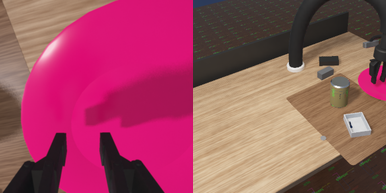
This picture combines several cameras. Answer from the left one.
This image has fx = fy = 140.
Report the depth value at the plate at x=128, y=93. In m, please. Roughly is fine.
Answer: About 0.16 m.
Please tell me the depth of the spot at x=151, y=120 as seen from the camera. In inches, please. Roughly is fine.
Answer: About 7 in.
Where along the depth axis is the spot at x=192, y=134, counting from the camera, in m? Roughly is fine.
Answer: About 0.18 m.
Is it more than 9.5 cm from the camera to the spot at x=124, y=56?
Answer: Yes.
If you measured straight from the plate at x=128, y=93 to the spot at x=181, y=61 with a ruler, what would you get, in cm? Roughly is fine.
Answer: About 6 cm.
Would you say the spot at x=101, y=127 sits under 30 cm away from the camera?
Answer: Yes.
